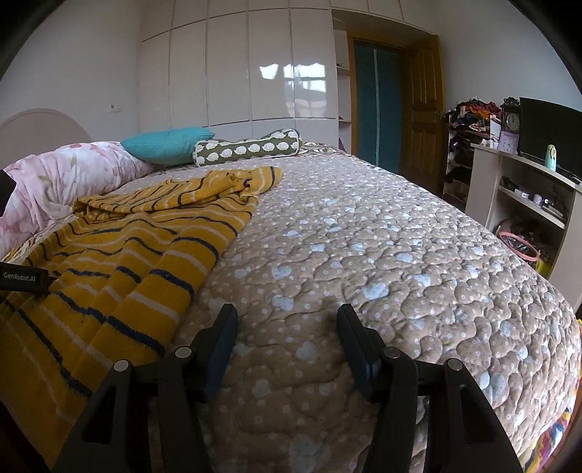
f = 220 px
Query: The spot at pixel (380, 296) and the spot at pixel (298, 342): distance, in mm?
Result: 60 millimeters
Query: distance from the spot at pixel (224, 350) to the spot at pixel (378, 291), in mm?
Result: 99 millimeters
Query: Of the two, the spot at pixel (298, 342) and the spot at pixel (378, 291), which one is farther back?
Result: the spot at pixel (378, 291)
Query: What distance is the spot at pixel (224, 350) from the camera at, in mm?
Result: 85 millimeters
